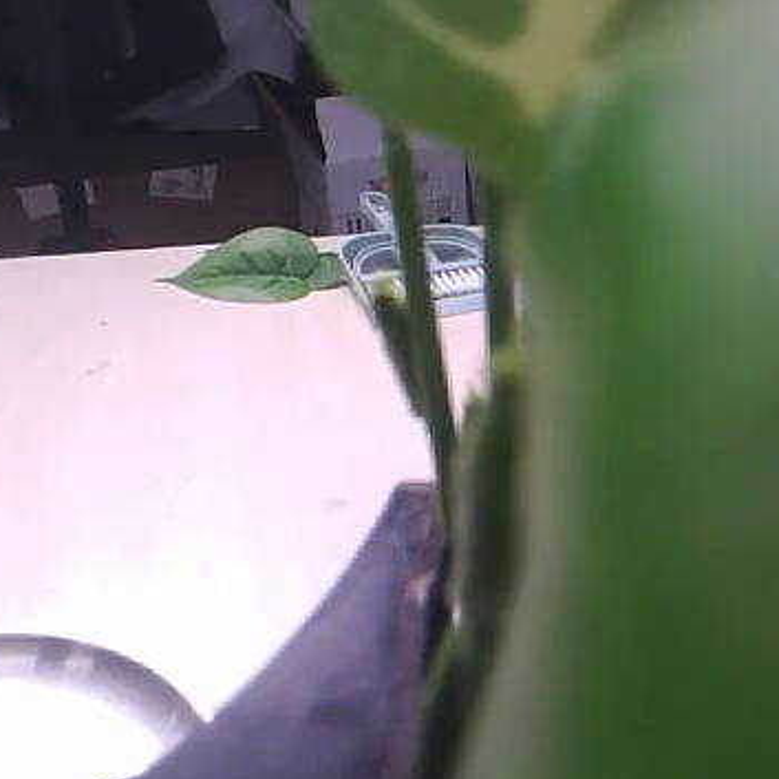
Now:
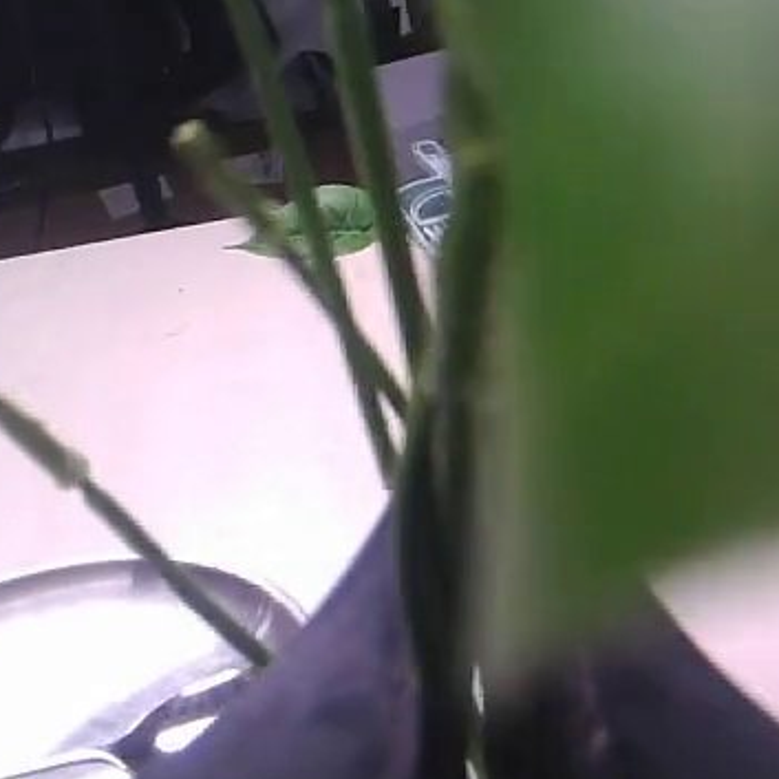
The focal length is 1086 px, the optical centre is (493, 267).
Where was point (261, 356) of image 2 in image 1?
[187, 410]
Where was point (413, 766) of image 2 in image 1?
on the gripper
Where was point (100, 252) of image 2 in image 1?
[20, 271]
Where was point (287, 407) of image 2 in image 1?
[211, 471]
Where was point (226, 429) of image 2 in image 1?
[143, 489]
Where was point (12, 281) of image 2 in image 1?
out of view
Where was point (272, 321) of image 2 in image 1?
[201, 371]
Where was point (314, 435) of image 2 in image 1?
[237, 507]
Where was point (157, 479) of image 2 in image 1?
[65, 539]
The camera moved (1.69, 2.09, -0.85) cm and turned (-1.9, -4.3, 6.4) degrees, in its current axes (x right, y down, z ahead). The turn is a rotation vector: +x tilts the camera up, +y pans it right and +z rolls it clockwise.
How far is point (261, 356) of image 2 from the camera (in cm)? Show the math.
Same point in image 1: (187, 410)
Lens distortion: small
With the camera's turn undone = (187, 410) rotated by (1.9, 4.3, -6.4) degrees = (290, 399)
Disparity in y = 399 - 356 = 43 px
Pixels from centre = 399 - 267 = 132 px
Depth = (focal length * move down - pixels from centre * move ahead) / disparity = (1086 * 2.09 - 132 * (-0.85)) / 43 = (2269.74 - (-112.2)) / 43 = 2381.94 / 43 = 55.4 cm
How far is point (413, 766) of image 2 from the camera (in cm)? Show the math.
Same point in image 1: it moves with the camera, so can't triangulate
Depth ≈ 6.6 cm
